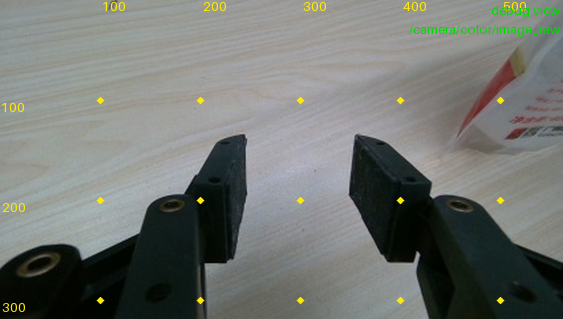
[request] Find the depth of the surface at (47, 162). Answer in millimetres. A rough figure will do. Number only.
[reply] 152
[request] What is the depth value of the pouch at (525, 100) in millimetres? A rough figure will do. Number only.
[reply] 132
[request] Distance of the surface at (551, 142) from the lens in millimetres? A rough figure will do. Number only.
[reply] 171
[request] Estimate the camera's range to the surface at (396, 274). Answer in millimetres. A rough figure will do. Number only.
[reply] 135
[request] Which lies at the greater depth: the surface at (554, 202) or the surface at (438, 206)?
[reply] surface at (554, 202)
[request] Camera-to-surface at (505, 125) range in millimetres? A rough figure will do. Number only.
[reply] 149
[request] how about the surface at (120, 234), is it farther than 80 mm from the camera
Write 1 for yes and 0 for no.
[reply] 1
